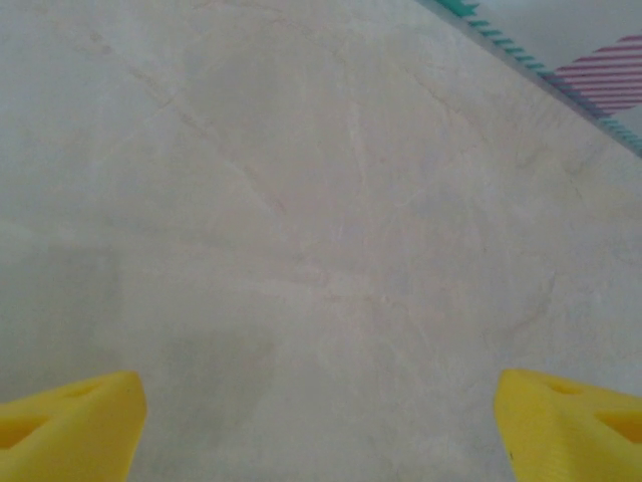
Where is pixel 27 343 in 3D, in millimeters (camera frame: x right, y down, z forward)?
(-71, 25, 96)

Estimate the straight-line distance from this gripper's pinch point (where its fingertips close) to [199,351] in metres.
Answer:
0.04

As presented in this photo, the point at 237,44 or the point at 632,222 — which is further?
the point at 632,222

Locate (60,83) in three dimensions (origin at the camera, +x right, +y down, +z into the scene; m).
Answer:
(-0.069, -0.043, 0.105)

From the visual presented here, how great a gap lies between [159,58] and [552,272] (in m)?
0.23

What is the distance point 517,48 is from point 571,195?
0.10 metres

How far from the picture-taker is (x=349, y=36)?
0.16m

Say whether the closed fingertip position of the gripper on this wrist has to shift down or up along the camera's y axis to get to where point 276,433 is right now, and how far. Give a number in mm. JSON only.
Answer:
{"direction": "down", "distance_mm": 27}

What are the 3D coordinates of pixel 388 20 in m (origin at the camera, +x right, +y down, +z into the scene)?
(0.033, -0.099, 0.175)

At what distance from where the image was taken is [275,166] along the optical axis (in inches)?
5.42

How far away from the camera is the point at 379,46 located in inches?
6.73

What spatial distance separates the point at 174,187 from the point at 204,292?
33 millimetres

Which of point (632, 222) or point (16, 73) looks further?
point (632, 222)

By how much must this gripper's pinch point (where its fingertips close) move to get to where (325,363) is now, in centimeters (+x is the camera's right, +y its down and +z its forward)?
(0.3, 0.8, 4.8)

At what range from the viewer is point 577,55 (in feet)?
0.83

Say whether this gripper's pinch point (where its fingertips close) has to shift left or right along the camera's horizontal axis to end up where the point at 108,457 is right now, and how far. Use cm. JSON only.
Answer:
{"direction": "left", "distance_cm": 4.3}

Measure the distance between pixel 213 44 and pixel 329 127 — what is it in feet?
0.16

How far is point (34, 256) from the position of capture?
98mm

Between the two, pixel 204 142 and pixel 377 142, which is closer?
pixel 204 142

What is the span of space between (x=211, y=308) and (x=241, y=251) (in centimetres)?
2.0

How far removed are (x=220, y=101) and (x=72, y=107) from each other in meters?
0.04

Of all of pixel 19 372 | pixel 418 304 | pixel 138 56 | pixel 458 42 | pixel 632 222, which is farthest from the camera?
pixel 632 222

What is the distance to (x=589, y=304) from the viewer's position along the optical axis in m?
0.25

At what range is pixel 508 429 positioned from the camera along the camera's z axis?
3.47 inches

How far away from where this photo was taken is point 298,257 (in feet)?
0.46

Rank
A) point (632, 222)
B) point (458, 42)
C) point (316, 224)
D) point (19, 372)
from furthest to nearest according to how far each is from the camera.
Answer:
1. point (632, 222)
2. point (458, 42)
3. point (316, 224)
4. point (19, 372)

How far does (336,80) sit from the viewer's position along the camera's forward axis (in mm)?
156
